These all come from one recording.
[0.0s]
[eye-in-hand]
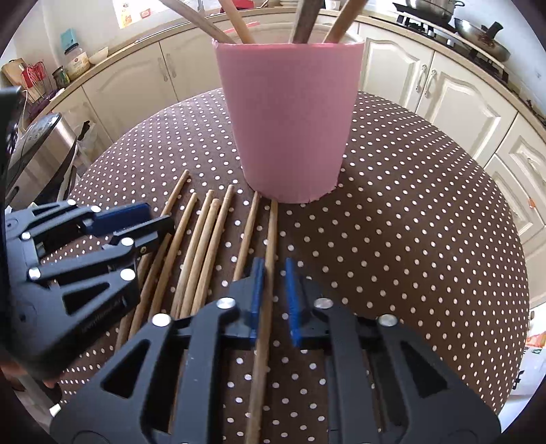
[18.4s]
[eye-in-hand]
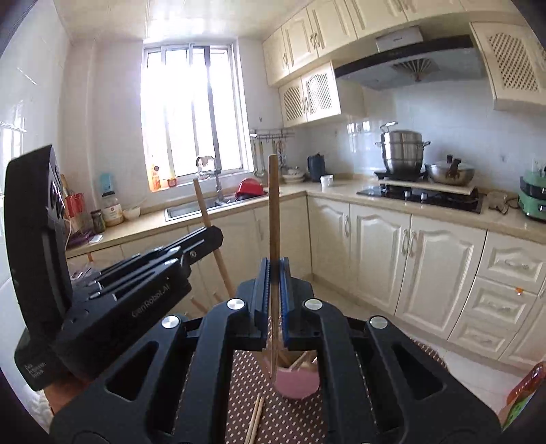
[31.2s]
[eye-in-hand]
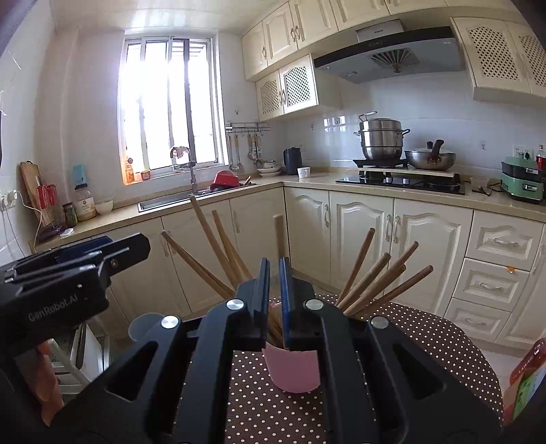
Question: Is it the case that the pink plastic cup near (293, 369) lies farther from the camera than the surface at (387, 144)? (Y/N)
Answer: N.

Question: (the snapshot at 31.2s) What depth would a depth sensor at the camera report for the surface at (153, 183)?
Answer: Somewhere near 1.441 m.

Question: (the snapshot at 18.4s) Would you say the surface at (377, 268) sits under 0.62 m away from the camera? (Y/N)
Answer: N.

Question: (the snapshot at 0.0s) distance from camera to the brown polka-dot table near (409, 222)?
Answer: The camera is 0.141 m from the brown polka-dot table near (409, 222).

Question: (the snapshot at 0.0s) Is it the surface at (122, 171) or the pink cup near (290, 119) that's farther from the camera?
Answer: It would be the surface at (122, 171).

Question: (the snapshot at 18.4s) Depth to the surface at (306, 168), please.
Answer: Roughly 2.070 m from the viewpoint.

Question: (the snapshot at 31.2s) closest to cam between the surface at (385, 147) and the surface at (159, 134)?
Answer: That would be the surface at (385, 147).

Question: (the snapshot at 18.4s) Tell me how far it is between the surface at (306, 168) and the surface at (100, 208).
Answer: I'd say 1.882 m.

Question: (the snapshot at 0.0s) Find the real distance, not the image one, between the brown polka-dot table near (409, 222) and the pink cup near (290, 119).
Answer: approx 0.121 m

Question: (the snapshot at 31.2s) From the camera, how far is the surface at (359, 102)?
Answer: Estimated at 1.431 m.

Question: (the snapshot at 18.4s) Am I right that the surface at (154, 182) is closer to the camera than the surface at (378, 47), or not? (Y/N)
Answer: N.

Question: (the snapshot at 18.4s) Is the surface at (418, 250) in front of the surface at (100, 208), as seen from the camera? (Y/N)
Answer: Y.

